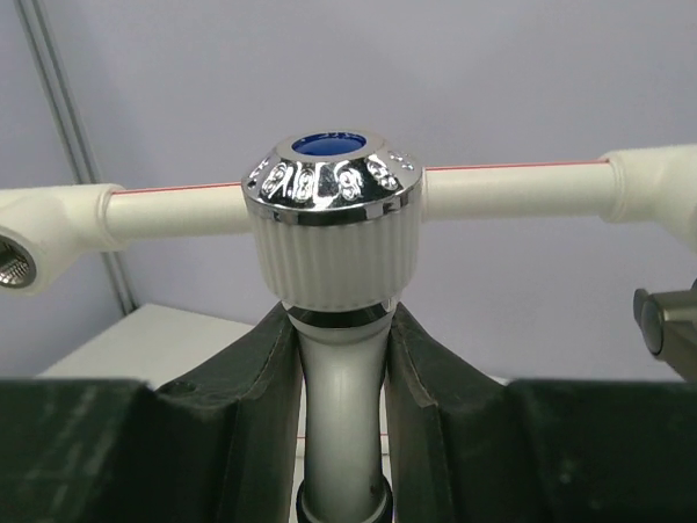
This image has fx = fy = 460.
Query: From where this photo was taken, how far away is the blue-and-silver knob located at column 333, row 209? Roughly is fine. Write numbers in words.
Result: Eight centimetres.
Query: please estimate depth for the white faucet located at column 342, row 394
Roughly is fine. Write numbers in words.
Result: Eleven centimetres.
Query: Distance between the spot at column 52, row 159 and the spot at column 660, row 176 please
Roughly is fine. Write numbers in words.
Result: Eighty-seven centimetres.
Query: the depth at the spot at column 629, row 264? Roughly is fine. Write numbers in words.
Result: Fifty centimetres.
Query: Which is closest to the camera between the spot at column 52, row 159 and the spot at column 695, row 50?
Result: The spot at column 695, row 50.
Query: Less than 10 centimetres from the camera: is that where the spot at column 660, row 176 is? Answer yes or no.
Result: No.
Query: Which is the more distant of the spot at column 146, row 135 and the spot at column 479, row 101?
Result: The spot at column 146, row 135.
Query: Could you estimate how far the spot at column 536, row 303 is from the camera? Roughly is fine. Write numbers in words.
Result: Fifty-seven centimetres.
